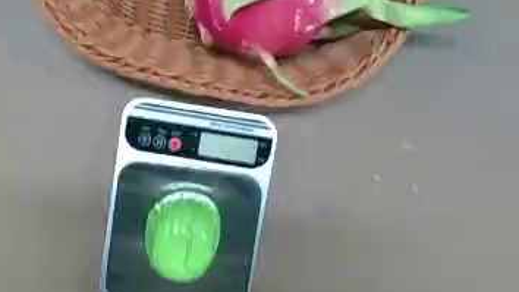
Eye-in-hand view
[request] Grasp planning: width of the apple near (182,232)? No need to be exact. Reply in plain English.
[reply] Approximately 0.06 meters.
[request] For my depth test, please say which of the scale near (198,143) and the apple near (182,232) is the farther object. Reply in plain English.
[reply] The scale is the more distant one.
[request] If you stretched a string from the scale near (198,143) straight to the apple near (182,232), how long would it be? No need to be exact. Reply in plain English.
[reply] Straight line: 0.11 meters.
